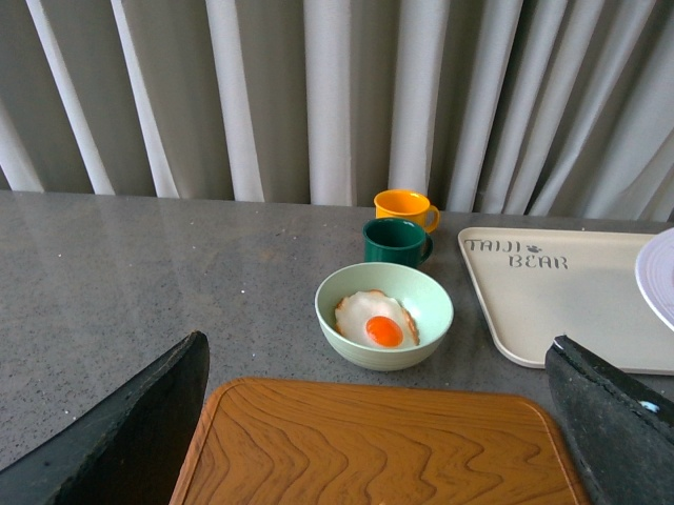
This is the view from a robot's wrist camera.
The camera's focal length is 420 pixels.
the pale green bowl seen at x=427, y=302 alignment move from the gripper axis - Right by 8 centimeters, then down by 19 centimeters.
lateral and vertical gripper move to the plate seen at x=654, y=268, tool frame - Right by 27 centimeters, then down by 12 centimeters.
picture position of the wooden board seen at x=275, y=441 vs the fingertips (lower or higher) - Lower.
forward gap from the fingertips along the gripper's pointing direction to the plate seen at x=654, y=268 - 24 centimeters.
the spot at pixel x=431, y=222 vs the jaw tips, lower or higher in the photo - Higher.
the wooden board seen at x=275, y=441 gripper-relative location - Left by 6 centimeters, then down by 21 centimeters, then forward by 13 centimeters.
